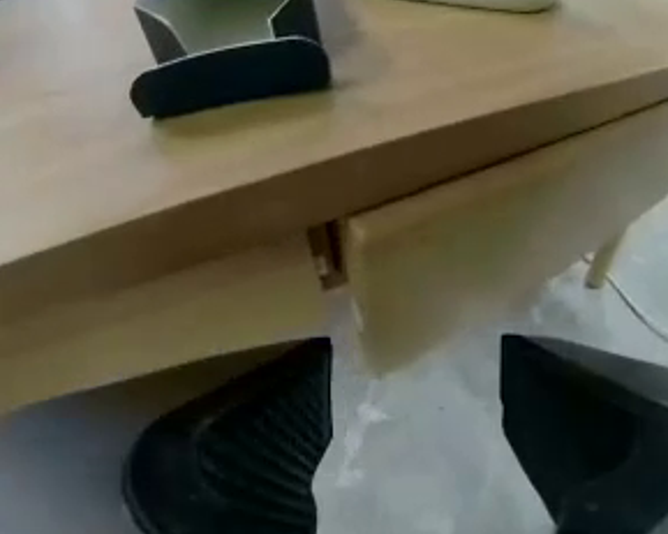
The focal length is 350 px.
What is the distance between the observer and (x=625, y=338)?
0.44 meters

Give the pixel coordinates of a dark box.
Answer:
(232, 35)

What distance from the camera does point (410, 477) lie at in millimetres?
422

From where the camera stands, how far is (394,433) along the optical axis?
45.4 cm

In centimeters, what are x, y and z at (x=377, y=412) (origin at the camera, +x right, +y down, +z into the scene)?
(5.3, 19.7, 47.1)

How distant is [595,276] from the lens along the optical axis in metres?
0.48

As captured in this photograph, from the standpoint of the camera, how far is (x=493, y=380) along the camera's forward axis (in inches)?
18.20

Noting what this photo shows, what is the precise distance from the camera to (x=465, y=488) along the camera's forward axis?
1.321 ft

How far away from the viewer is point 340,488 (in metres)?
0.43

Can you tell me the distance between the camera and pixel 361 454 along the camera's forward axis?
17.60 inches

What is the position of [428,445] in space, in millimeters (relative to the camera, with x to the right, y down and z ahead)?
(112, 235, 438)
